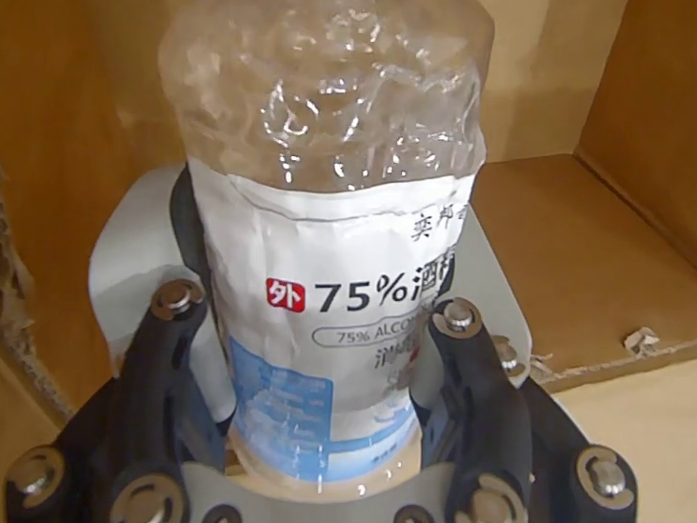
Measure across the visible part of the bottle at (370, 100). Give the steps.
Actual size ~ 5.8 cm
Edges: (169, 100), (480, 100)
Size in pixels = 480 - 169 = 311 px
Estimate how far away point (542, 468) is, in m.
0.073
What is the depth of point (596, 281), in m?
0.209
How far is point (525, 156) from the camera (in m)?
0.302
